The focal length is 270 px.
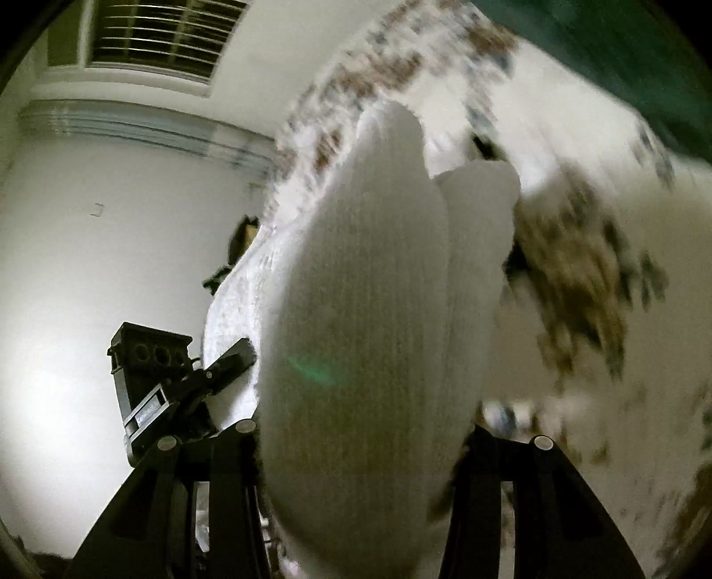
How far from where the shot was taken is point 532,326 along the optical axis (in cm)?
27.4

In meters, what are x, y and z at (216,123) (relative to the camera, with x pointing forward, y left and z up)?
(1.542, 1.013, 1.356)

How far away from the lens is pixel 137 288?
62.54 inches

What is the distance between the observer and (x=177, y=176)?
1754 mm

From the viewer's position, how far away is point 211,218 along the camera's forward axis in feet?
6.441

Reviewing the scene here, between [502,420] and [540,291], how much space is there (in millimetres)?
165

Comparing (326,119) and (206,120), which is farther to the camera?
(206,120)

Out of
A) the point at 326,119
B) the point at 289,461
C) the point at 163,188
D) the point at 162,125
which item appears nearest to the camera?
the point at 289,461

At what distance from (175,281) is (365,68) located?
1.901m

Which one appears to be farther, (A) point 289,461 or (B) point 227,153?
(B) point 227,153

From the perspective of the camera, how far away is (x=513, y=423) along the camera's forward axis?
27.0 centimetres

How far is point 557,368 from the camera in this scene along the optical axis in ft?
0.790

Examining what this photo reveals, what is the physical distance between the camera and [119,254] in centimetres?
147.8

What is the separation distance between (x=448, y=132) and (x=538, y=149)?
17.3 cm

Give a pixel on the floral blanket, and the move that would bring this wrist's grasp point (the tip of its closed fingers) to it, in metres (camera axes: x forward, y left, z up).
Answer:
[578, 249], offset (0.104, -0.264, 0.101)

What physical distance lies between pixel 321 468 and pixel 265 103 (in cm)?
193.8

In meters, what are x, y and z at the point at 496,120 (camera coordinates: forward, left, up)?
(0.315, -0.230, 0.291)

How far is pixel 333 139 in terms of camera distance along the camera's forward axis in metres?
0.719
